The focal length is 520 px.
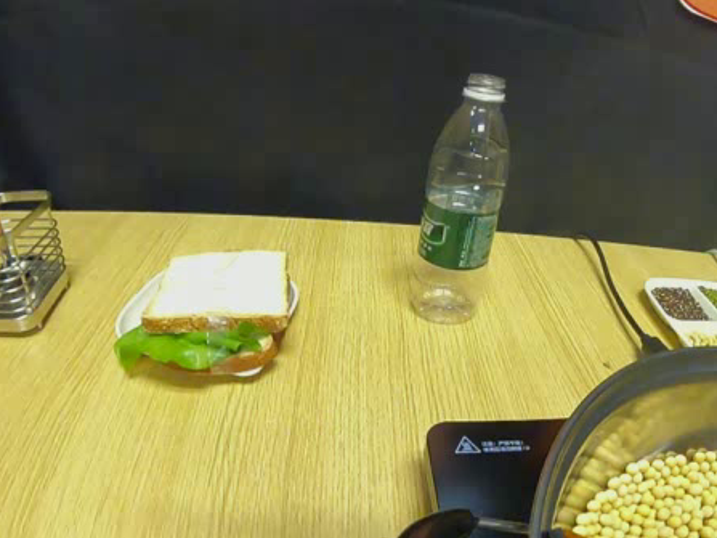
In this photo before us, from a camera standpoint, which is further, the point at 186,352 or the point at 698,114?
the point at 698,114

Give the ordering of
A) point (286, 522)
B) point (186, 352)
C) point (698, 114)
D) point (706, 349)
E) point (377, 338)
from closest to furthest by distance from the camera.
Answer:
point (706, 349)
point (286, 522)
point (186, 352)
point (377, 338)
point (698, 114)

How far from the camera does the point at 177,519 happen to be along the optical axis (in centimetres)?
24.9

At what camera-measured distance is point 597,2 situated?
46.6 cm

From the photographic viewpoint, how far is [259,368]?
1.171 feet

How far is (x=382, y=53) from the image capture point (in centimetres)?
54.9

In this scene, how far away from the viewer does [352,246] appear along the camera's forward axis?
0.55 meters

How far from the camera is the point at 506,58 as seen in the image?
20.99 inches

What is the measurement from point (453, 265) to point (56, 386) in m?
0.33

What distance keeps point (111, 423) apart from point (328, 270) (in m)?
0.27

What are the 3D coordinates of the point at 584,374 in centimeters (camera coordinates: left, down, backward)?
(-17.9, 9.6, -37.2)

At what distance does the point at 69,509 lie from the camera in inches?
9.48

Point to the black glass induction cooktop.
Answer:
[486, 461]

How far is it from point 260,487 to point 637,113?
0.61m

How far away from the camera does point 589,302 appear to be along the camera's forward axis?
0.47m

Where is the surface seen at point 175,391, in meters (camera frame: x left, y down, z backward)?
(0.135, 0.095, -0.345)

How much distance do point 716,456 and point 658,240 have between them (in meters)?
0.53

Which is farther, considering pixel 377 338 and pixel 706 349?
pixel 377 338
